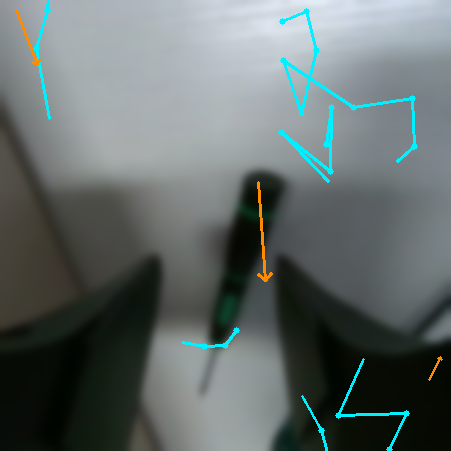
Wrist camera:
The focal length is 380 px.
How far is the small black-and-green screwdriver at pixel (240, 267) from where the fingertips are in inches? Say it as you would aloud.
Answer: one inch
